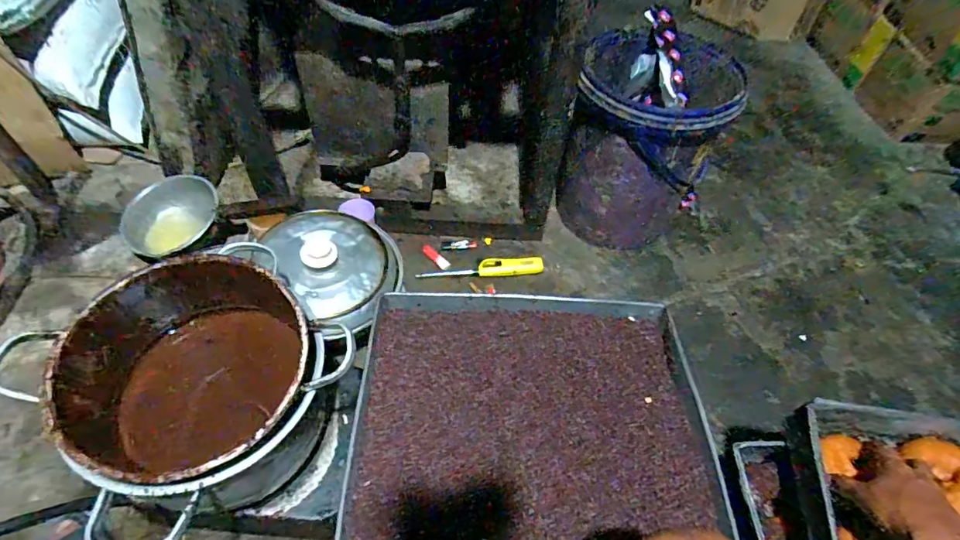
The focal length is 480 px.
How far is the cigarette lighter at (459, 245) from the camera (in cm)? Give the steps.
Edges: (440, 248), (477, 242)
Real size ~ 8.4 cm
Size in the image = sqrt((477 - 440)**2 + (248 - 242)**2) = 37 px
Distance from the camera = focal length * real size / size in the image = 480 * 8.4 / 37 = 109.0 cm
